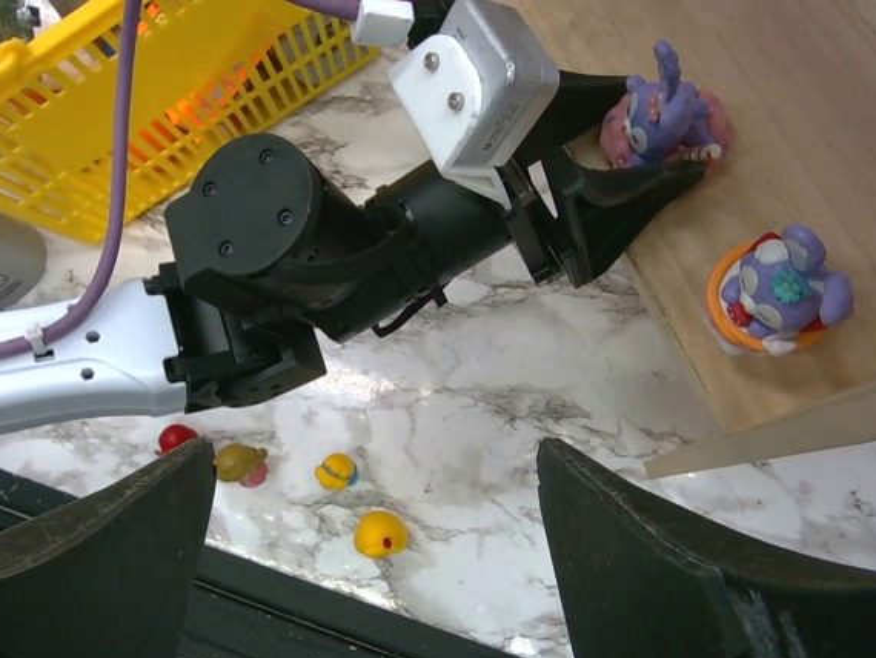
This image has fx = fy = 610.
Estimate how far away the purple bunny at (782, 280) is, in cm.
25.0
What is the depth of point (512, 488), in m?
0.52
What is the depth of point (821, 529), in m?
0.47
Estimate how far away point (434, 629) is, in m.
0.51
